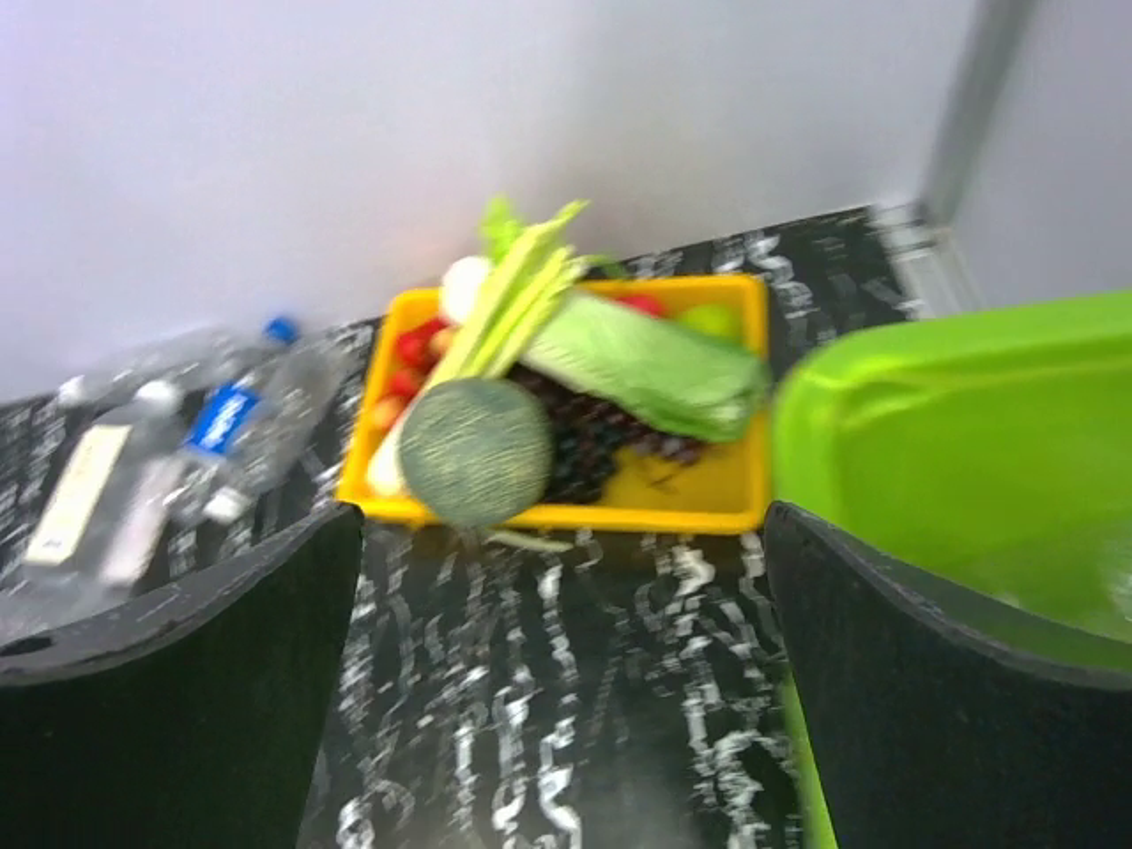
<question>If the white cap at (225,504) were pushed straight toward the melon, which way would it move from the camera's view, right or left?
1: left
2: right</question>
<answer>2</answer>
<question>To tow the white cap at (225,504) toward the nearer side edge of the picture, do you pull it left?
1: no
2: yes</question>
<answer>2</answer>
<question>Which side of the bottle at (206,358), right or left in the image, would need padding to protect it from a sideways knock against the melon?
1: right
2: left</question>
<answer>1</answer>
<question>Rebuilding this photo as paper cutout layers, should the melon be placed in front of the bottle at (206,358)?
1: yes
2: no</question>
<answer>1</answer>
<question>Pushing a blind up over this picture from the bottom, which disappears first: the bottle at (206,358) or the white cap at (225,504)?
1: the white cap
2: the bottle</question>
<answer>1</answer>
